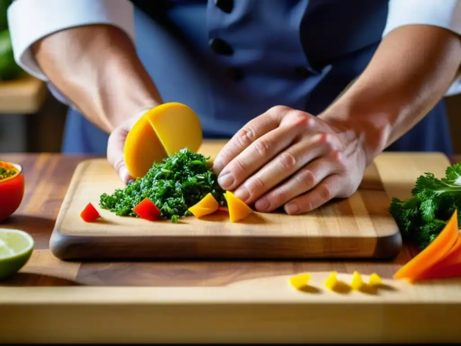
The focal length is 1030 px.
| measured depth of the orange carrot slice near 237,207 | 95.7 centimeters |
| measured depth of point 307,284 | 88.0 centimeters |
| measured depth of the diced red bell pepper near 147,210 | 95.7 centimeters |
